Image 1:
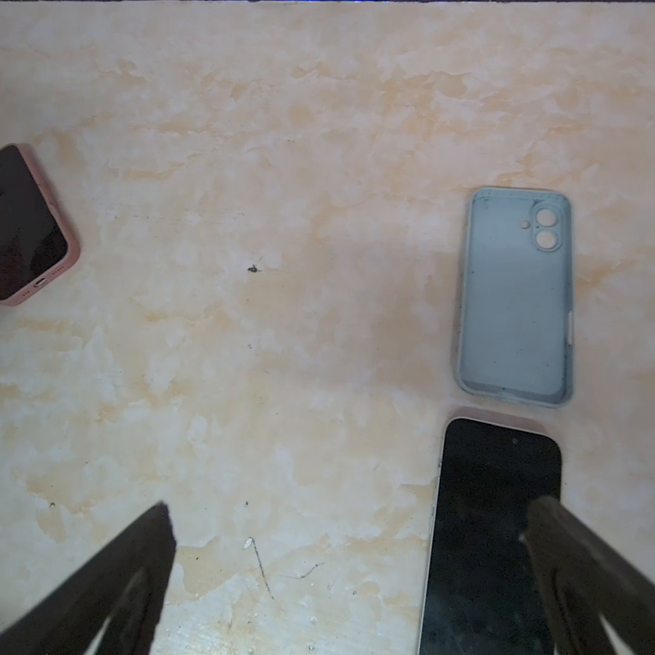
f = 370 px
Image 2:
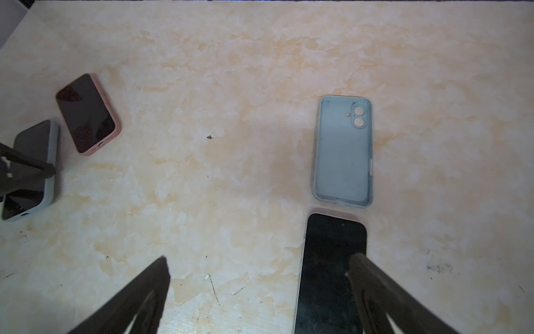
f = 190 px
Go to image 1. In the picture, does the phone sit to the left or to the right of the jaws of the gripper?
left
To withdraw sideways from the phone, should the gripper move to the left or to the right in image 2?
right
